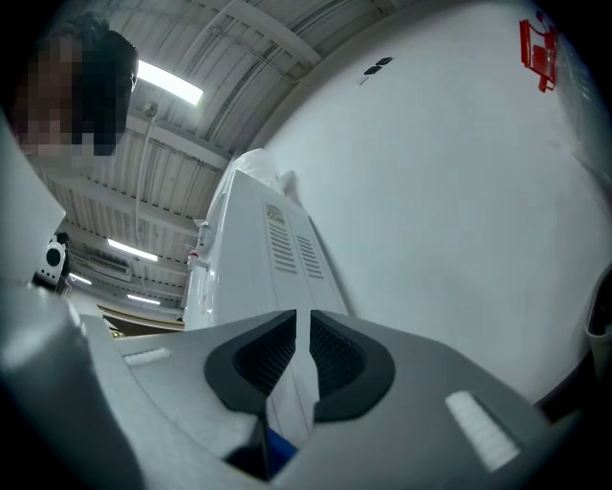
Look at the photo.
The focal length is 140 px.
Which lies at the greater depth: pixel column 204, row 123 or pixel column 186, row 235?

pixel column 186, row 235

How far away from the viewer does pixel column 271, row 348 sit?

7.3cm

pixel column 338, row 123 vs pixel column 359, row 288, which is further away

pixel column 338, row 123

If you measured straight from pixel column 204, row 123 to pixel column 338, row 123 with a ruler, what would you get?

209.0cm

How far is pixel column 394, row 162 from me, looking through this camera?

34.4cm

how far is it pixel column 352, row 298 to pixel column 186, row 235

352.8cm

